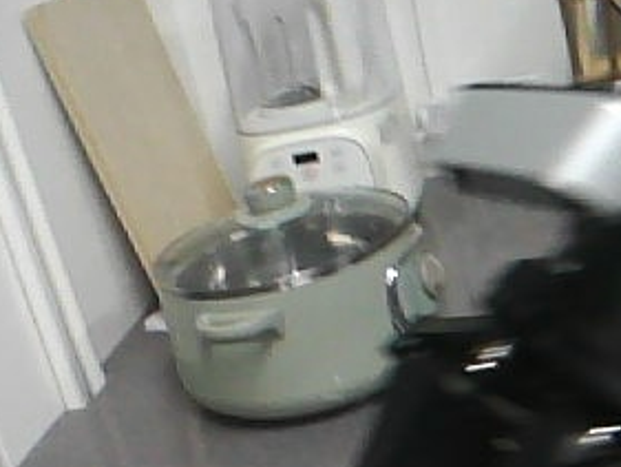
How much is the width of the pot?
a: 234 millimeters b: 431 millimeters
a
